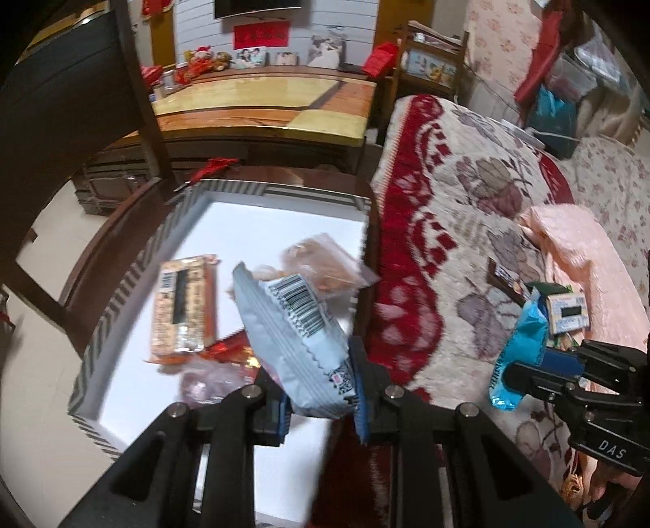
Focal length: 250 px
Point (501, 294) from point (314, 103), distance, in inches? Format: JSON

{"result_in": 25.7}

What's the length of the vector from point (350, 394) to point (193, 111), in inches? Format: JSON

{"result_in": 32.6}

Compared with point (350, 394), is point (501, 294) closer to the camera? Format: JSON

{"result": false}

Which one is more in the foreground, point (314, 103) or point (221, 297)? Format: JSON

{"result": "point (221, 297)"}

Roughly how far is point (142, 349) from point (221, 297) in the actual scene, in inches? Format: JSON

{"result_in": 3.9}

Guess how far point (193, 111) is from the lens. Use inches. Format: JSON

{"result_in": 21.9}

